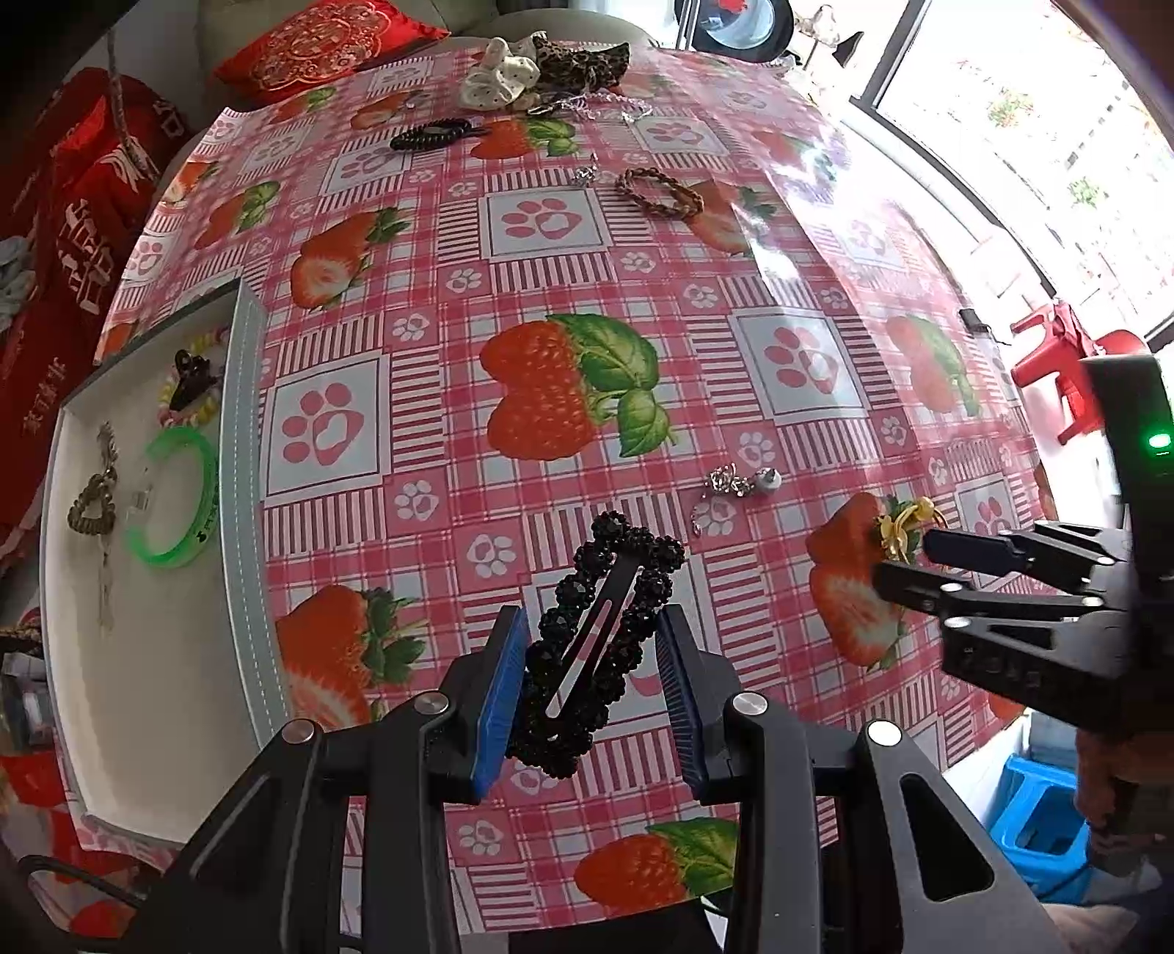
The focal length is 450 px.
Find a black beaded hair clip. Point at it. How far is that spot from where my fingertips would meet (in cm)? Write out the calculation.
Where the fingertips would meet: pixel (591, 619), depth ~ 13.1 cm
Black beaded hair clip: pixel (544, 740), depth ~ 11.4 cm
Ahead = object depth - fingertip depth = 11.4 - 13.1 = -1.7 cm
Right of the fingertips ~ -1.3 cm
Down from the fingertips ~ 3.2 cm
Total distance = sqrt(ahead**2 + right**2 + down**2) = sqrt((-1.7)**2 + (-1.3)**2 + 3.2**2) = 3.8 cm
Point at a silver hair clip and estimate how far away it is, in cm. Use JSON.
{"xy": [723, 481], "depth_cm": 19.8}
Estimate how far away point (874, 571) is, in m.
0.18
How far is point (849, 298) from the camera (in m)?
0.24
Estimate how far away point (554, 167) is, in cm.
25.8
